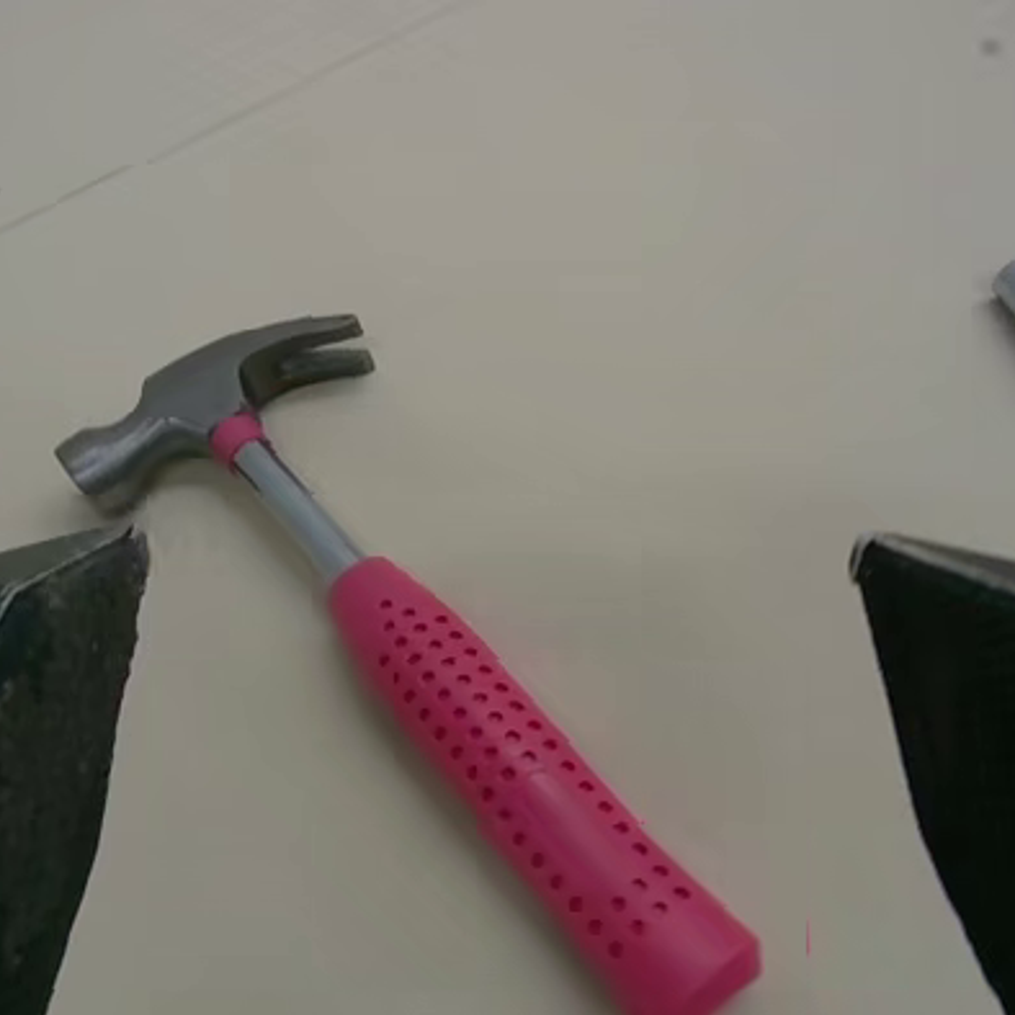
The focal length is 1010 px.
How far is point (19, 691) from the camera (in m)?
0.07
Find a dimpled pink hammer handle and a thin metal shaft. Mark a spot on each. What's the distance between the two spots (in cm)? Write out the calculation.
Dimpled pink hammer handle: at (663, 941), depth ≈ 14.8 cm
Thin metal shaft: at (325, 542), depth ≈ 19.1 cm
Gap in the image plane ≈ 8.3 cm
Depth gap = 19.1 - 14.8 = 4.3 cm
Distance = sqrt(gap in the image plane^2 + depth gap^2) = sqrt(8.3^2 + 4.3^2) = 9.3 cm
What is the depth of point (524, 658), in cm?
18.9
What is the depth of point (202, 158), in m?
0.27
